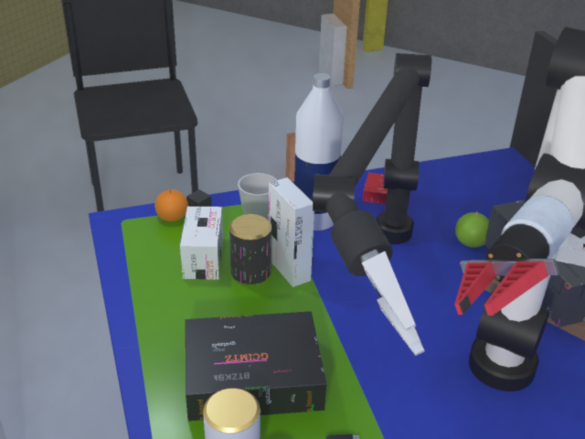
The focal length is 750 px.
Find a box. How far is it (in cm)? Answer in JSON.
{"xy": [202, 242], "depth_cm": 132.3}
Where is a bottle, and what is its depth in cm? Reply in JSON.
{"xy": [317, 141], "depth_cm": 137.3}
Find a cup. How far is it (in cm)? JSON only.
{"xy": [255, 187], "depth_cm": 151.2}
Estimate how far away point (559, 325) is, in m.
1.241
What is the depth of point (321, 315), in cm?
129.1
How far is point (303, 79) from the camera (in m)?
4.263
